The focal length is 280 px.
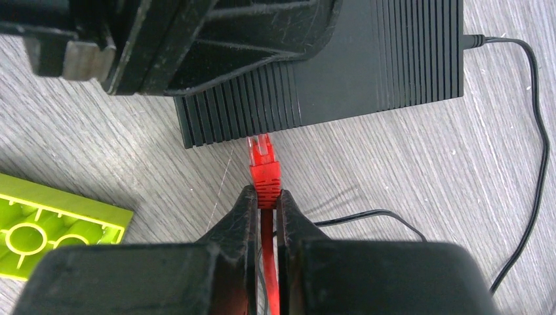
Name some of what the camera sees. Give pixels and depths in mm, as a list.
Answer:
- red plug (263, 167): 134 mm
- green brick plate (40, 233): 117 mm
- switch (367, 66): 121 mm

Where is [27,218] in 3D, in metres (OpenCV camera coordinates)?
(-0.100, 0.023, 0.114)

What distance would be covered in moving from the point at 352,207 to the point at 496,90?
0.404ft

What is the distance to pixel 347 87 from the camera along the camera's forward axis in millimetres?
122

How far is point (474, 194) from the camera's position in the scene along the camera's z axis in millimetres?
195

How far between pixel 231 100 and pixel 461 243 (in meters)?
0.19

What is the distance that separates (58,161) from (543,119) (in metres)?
0.30

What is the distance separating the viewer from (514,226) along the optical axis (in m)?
0.21

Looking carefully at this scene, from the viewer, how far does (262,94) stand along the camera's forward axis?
117 millimetres

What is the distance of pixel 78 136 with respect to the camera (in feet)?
0.41

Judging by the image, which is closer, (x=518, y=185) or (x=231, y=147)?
(x=231, y=147)

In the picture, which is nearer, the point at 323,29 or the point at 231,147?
the point at 323,29

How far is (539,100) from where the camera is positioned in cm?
19.2

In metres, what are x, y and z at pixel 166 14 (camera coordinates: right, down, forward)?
(-0.017, -0.023, 0.044)

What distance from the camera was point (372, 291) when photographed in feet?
0.10

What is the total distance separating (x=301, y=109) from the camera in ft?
0.40

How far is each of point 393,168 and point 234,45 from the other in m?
0.13

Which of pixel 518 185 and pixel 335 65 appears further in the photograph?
pixel 518 185
